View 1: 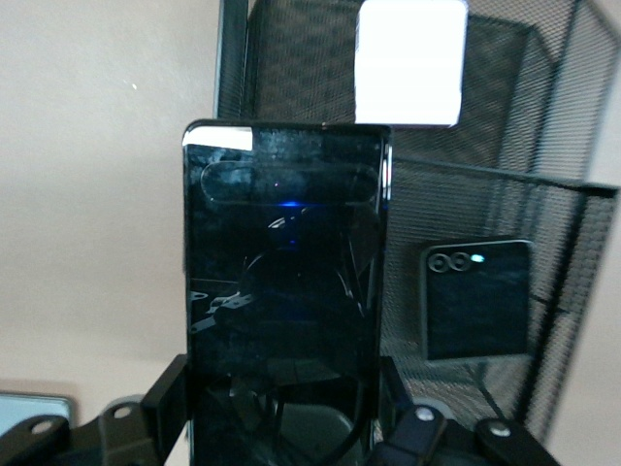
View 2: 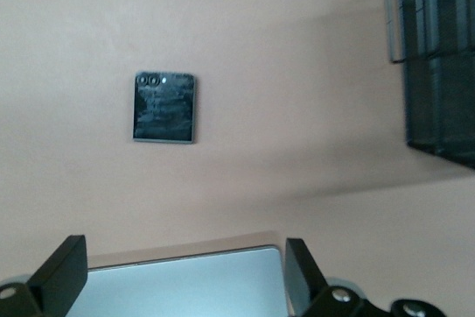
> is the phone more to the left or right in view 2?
Left
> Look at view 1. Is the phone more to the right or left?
Right
